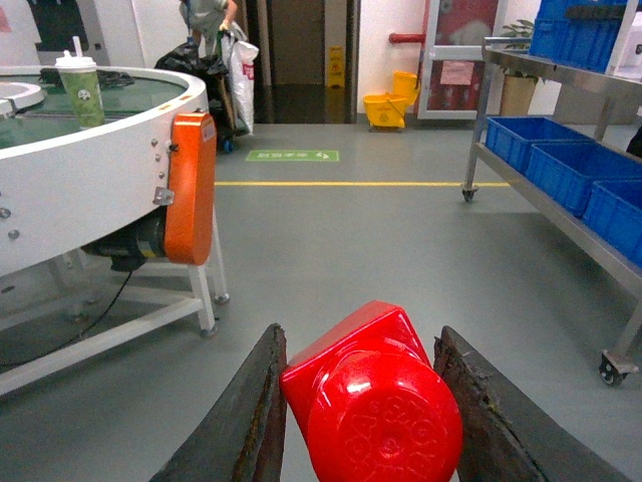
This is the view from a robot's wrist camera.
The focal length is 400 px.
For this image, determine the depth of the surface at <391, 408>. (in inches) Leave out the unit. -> 2.6
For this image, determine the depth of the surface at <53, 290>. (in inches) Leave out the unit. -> 66.0
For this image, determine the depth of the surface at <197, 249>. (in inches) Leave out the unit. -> 46.4
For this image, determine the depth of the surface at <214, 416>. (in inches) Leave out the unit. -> 2.7
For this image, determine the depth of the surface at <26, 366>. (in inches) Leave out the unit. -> 47.0
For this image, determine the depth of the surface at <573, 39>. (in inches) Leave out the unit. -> 68.1
